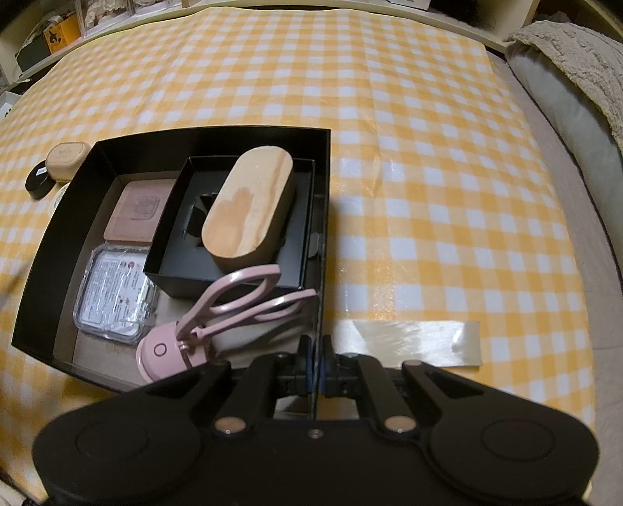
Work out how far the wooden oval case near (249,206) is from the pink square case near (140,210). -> About 12.2 centimetres.
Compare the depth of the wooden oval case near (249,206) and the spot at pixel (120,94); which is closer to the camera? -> The wooden oval case near (249,206).
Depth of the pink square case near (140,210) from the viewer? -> About 19.9 centimetres.
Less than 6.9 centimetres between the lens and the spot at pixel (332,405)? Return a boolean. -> False
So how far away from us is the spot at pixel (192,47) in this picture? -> About 29.6 centimetres.
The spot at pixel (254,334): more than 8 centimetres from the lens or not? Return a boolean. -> True
